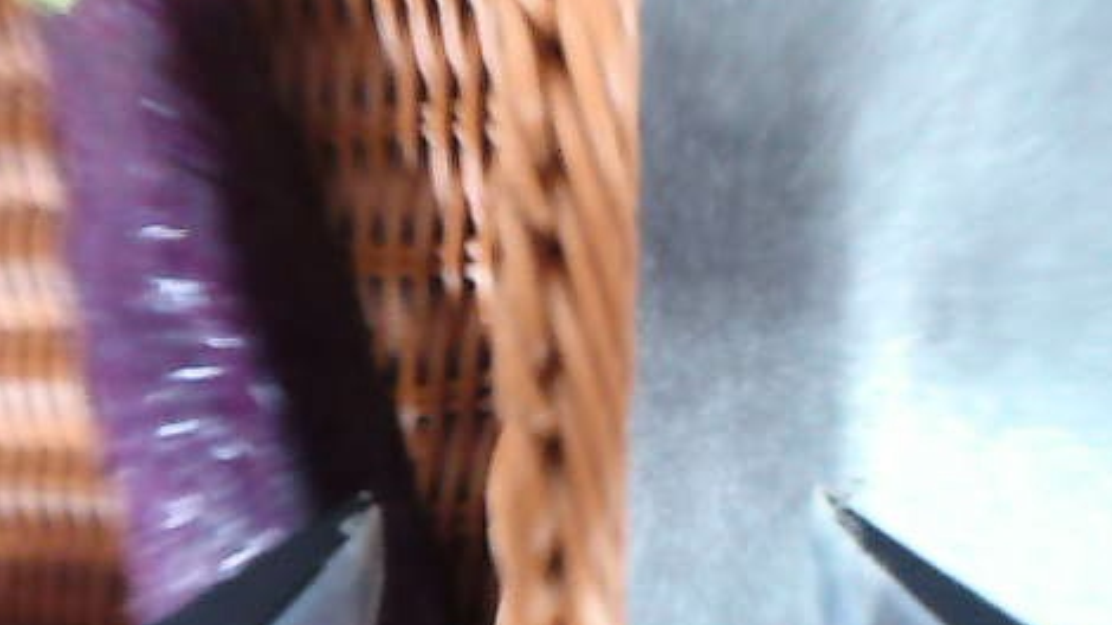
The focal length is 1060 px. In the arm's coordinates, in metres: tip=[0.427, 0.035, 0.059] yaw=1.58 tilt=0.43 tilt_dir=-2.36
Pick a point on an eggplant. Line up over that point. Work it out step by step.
Eggplant: at (159, 297)
Where the gripper would land: (614, 522)
Offset right in the picture ≈ -0.061 m
Offset up in the picture ≈ 0.027 m
Picture right, in the arm's axes = (cos(yaw), sin(yaw)) = (cos(1.58), sin(1.58)) = (-0.009, 1.000)
Picture up, in the arm's axes = (-sin(yaw), cos(yaw)) = (-1.000, -0.009)
Move = offset right × picture right + offset up × picture up = -0.061 × (-0.009, 1.000) + 0.027 × (-1.000, -0.009) = (-0.026, -0.061) m
Goal = tip + move = (0.427, 0.035) + (-0.026, -0.061) = (0.401, -0.026) m
Distance to move = √((-0.026)² + (-0.061)²) = 0.066 m
Lined up already (within 0.02 m)? 0.066 ≥ 0.02, so no
